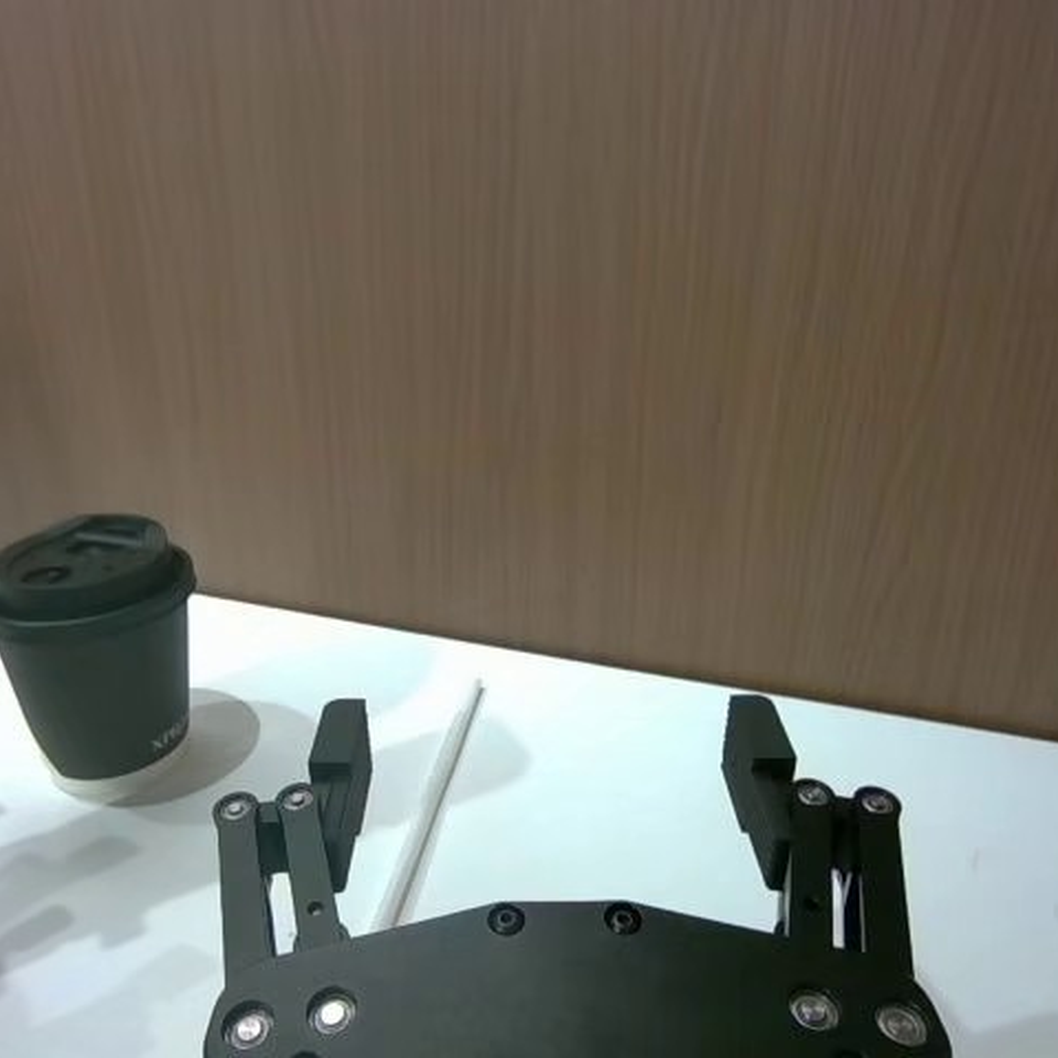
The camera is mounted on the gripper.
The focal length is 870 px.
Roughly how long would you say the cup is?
12.0 cm
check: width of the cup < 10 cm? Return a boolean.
true
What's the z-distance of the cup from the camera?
34.1 cm
